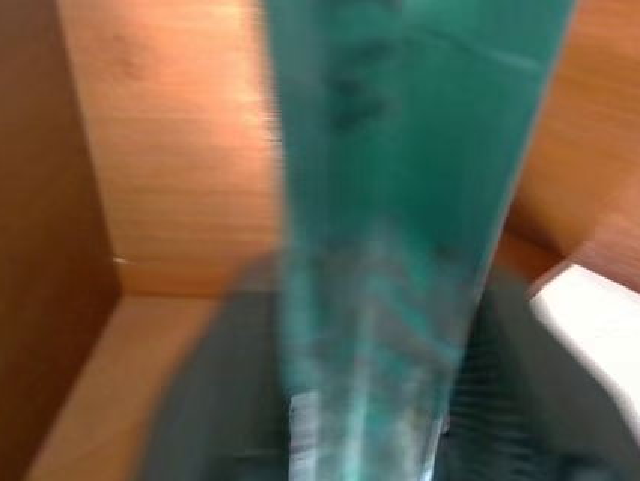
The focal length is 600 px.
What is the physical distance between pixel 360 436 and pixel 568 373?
0.02 meters

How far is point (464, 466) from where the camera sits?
7.0 centimetres

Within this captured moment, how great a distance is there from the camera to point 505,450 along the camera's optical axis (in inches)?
2.47

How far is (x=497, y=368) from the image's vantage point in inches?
2.52

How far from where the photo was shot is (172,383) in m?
0.06

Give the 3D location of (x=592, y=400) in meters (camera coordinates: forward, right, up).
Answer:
(0.064, 0.029, -0.017)

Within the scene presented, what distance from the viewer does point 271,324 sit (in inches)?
2.70

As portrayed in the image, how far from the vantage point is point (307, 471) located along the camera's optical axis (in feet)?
0.23

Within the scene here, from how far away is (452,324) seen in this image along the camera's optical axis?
0.207ft

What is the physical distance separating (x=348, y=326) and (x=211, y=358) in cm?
1.6

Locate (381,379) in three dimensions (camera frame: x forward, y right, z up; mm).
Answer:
(64, 7, -15)

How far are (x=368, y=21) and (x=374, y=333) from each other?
30mm

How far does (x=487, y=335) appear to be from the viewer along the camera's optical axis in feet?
0.22

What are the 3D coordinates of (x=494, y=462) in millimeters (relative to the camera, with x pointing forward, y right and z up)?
(64, 19, -24)

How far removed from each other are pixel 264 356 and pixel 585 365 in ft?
0.12

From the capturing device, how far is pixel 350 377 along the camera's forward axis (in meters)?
0.06
